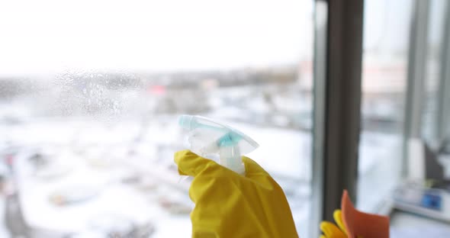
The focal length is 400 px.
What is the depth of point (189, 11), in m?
0.634
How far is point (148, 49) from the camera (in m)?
0.583
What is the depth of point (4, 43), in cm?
44.2
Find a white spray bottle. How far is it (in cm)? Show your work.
Position in the image: (217, 141)
Edge pixels: (178, 120), (243, 154)
Apparent size = sqrt((243 - 178)**2 + (154 - 120)**2) = 73 px
Real size ~ 9.0 cm
Distance from the camera = focal length * real size / apparent size = 400 * 9.0 / 73 = 49.3 cm
